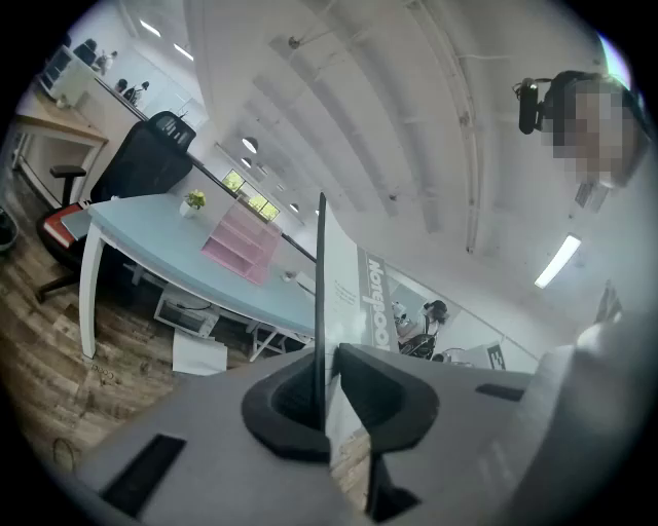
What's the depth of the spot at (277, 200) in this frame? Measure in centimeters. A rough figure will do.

Approx. 649 centimeters

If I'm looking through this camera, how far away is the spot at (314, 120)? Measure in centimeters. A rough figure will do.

Approx. 297 centimeters

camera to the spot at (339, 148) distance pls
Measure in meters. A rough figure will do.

Approx. 3.37 meters

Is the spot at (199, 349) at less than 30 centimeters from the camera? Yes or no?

No

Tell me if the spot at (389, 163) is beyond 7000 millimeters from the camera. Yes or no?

No

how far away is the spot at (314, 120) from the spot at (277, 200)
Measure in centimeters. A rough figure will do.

Approx. 410 centimeters

